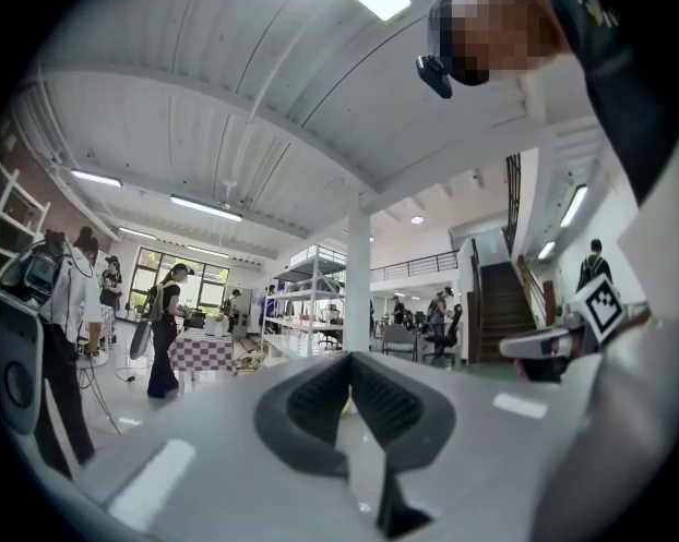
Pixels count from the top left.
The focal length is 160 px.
**Question:** I need the actual distance from point (355,141) to point (269,337), not the on-screen one. Report lengths in centimetres. Return JSON.
**Answer:** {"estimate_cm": 346}

**Question:** Out of point (313,178) and point (408,136), which one is the farther away? Return JSON.
**Answer:** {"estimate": "point (313,178)"}

**Question:** What's the z-distance of point (214,181) from the camera? Report lengths in centimetres. Return JSON.
**Answer:** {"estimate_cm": 197}

